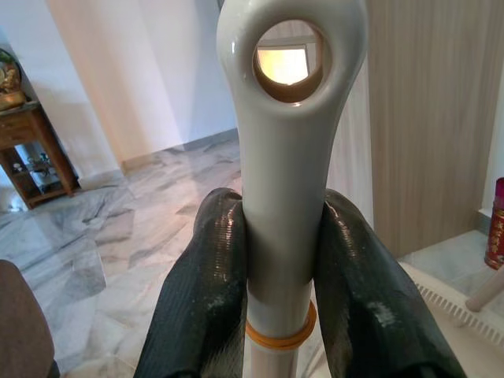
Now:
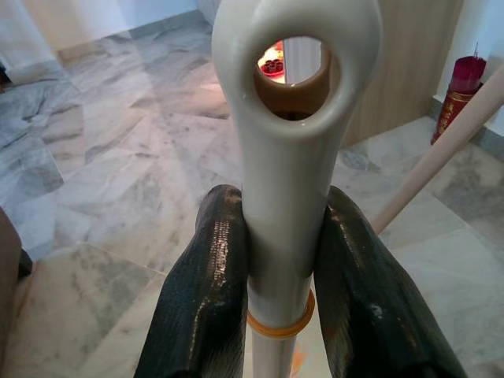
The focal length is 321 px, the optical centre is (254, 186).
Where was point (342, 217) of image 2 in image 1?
on the gripper
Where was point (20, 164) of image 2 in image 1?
[71, 265]
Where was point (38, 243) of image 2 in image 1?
[70, 353]
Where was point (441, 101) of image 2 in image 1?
[488, 216]
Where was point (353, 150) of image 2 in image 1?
hidden
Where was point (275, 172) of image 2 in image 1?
moved
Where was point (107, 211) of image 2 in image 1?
[141, 320]
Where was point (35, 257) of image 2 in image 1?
[64, 368]
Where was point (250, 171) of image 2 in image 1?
moved
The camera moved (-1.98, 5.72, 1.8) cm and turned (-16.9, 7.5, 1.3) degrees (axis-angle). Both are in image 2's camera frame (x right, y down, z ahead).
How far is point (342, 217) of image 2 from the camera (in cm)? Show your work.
Match in image 1: it moves with the camera, so can't triangulate
Estimated depth: about 7.6 cm
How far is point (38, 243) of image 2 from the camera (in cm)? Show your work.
Match in image 1: (70, 353)
Lens distortion: small
Without the rotation = (70, 353) rotated by (16.9, -7.5, -1.3) degrees = (36, 259)
Disparity in y = 259 - 243 = 16 px
Pixels from centre = 259 - 186 = 73 px
Depth = (focal length * move down - pixels from centre * move ahead) / disparity = (321 * 5.72 - 73 * 1.8) / 16 = (1836.12 - 131.4) / 16 = 1704.72 / 16 = 106.5 cm
